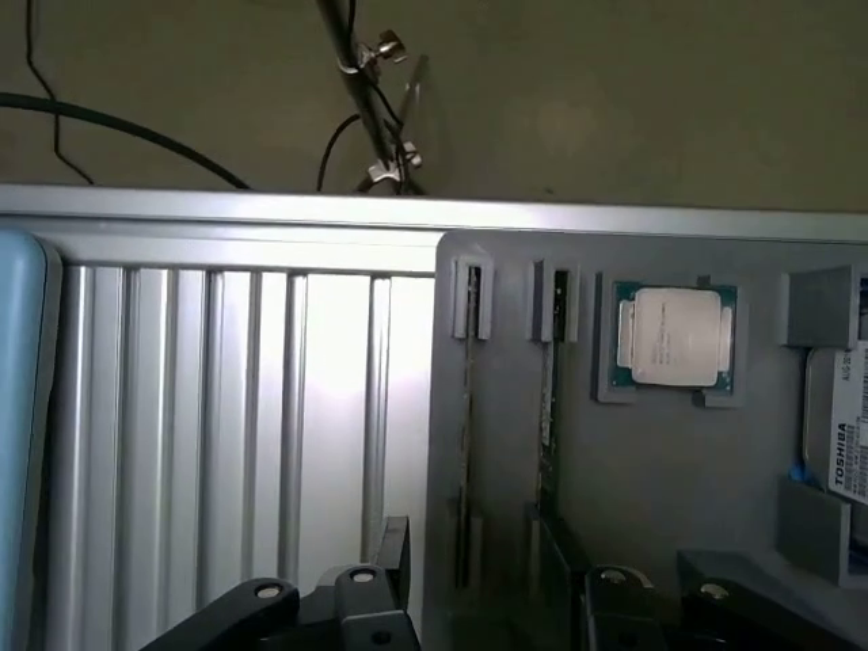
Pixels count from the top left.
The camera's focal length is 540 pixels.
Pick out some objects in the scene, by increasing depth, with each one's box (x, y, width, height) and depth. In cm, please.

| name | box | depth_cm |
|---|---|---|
| gray plastic tray | [426, 232, 442, 363] | 24.3 |
| black metal stand | [317, 0, 110, 195] | 42.7 |

